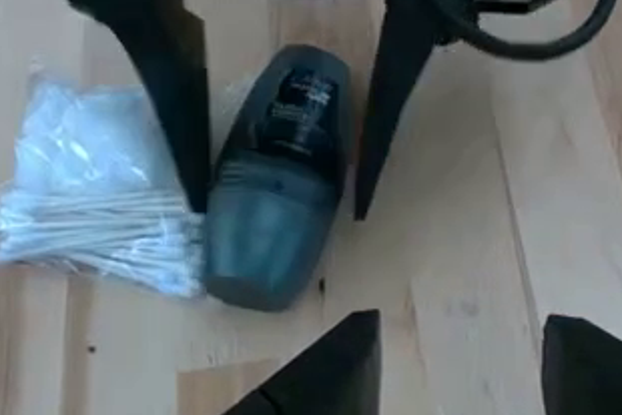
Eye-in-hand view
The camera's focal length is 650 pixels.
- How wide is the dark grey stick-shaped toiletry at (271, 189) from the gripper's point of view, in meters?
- 0.045 meters.
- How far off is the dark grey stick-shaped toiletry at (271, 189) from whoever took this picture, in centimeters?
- 21.7 centimeters.
